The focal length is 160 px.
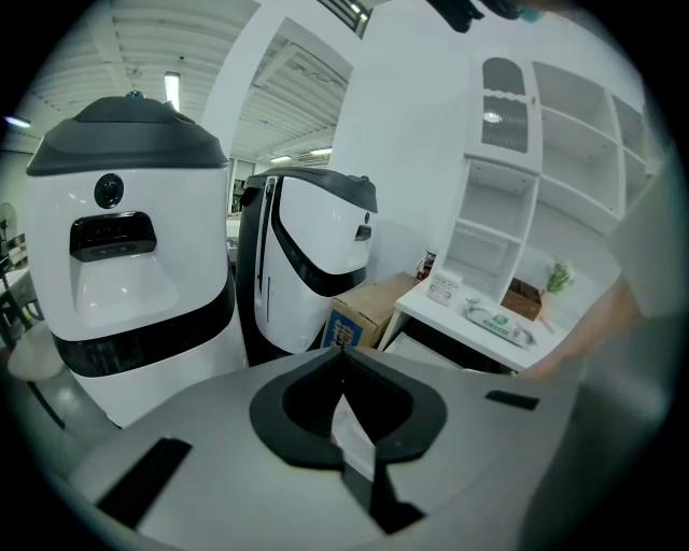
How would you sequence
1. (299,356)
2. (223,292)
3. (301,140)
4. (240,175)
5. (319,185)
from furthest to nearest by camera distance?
(240,175) → (301,140) → (319,185) → (223,292) → (299,356)

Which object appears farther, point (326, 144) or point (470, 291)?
point (326, 144)

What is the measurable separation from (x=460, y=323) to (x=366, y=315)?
0.725 feet

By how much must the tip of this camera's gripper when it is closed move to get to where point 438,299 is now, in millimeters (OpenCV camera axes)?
(244, 25, 271)

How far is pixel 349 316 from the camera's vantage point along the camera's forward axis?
0.42 m

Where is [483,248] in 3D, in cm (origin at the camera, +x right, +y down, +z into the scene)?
(68.2, -10.4, 62.8)

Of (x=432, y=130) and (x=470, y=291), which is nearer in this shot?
(x=470, y=291)

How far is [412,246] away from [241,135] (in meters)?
4.31

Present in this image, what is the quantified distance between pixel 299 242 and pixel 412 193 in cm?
69.2

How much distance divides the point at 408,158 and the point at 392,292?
2.602 ft

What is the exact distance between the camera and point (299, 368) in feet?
0.25

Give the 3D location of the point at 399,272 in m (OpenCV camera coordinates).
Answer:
(0.314, 0.017, 0.843)

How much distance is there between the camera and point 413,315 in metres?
0.32

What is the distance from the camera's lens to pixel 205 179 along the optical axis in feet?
0.78

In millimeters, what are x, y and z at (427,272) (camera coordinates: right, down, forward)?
(425, 15, 744)

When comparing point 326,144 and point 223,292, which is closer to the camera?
point 223,292

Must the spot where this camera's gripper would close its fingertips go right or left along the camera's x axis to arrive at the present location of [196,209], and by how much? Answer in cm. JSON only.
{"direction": "left", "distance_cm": 29.2}

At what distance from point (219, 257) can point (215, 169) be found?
0.20 metres

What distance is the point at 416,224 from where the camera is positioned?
0.84m

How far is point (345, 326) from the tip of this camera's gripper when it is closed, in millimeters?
337

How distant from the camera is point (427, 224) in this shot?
0.80 meters

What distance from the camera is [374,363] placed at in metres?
0.08

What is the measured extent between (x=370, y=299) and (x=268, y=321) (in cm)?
50.6

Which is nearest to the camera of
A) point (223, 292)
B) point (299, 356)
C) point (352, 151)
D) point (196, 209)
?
point (299, 356)

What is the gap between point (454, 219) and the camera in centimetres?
52.5

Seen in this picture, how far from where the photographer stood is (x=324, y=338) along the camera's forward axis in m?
0.49

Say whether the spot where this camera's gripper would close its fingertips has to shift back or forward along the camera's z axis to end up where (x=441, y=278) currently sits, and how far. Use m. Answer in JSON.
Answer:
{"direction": "forward", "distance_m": 0.264}
